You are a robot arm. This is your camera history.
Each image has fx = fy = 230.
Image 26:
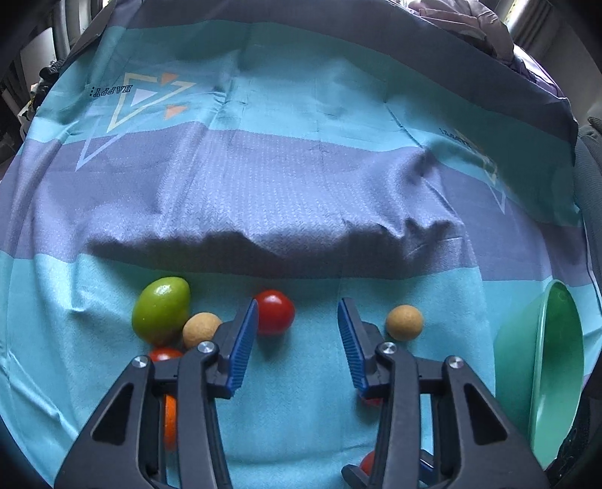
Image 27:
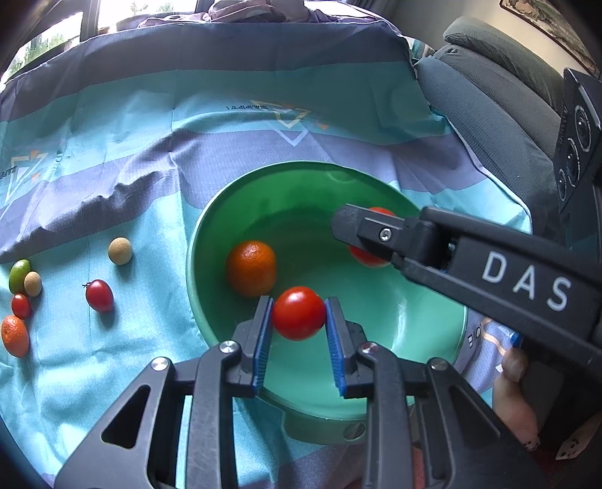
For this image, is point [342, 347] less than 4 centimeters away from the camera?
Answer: No
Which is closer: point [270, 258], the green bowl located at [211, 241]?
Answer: The green bowl located at [211, 241]
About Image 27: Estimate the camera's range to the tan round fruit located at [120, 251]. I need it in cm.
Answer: About 16.4 centimeters
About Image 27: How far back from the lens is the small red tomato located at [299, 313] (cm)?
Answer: About 10.6 centimeters
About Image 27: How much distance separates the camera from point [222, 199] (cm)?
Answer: About 15.5 centimeters
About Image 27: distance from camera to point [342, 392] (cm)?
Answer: About 6.6 centimeters
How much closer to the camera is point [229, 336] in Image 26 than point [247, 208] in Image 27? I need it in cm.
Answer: 10.5 centimeters
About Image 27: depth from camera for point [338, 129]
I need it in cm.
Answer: About 45.6 centimeters
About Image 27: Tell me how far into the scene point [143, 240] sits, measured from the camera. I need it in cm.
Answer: About 18.2 centimeters
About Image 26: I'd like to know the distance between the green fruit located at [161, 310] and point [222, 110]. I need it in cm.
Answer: About 22.3 centimeters
